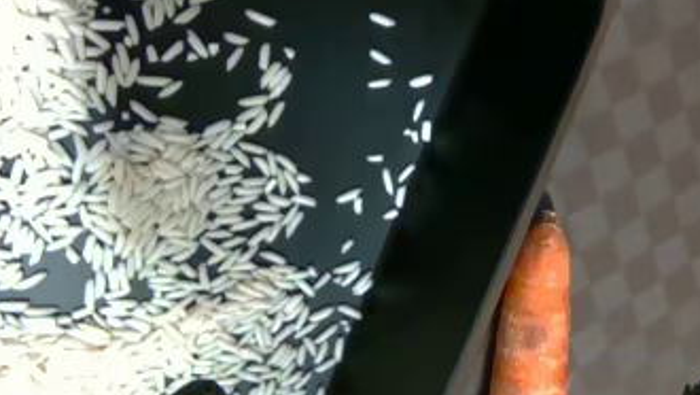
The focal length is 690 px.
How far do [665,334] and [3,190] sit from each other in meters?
0.191

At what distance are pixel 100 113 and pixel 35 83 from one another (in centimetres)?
1.4

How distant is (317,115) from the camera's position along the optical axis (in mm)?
172

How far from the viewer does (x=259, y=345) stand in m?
0.181

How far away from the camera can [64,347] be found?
0.168m

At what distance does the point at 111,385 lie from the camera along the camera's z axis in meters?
0.173

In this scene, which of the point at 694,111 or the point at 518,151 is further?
the point at 694,111

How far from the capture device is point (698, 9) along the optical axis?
19.1 cm

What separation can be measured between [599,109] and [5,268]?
0.503 feet

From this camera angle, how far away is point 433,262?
0.560 feet

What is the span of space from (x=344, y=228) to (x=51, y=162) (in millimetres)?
68

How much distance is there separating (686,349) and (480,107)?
120mm

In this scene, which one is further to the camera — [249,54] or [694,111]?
[694,111]

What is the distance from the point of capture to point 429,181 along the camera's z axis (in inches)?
7.09

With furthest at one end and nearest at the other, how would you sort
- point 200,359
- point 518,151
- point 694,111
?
1. point 694,111
2. point 200,359
3. point 518,151

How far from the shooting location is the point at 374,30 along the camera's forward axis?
17.0cm

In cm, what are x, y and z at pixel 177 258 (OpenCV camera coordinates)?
(-4.0, 1.4, 17.1)

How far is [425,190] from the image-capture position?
0.181 meters

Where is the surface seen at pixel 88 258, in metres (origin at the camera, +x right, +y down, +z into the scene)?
(-0.058, 0.013, 0.166)

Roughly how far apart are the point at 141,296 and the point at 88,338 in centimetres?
1.4

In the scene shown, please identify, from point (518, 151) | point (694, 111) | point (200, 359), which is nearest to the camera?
point (518, 151)

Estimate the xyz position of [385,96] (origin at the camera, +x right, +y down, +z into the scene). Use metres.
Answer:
(0.009, -0.026, 0.175)
